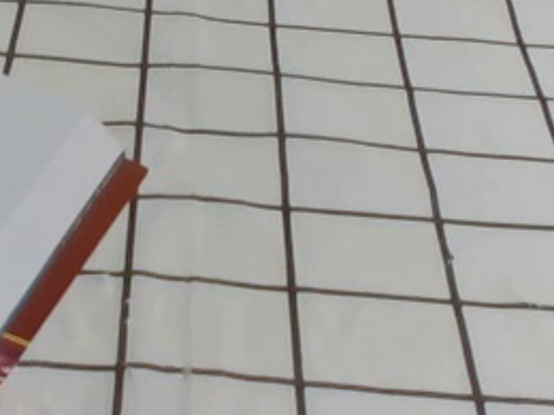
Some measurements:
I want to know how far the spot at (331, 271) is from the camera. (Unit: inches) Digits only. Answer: 15.0
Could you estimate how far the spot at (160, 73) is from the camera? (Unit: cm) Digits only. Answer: 45.7
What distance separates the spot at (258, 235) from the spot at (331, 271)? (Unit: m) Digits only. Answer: 0.025
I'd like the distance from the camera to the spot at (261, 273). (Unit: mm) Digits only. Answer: 375
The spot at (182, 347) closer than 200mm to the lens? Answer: no
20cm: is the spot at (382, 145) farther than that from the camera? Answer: yes
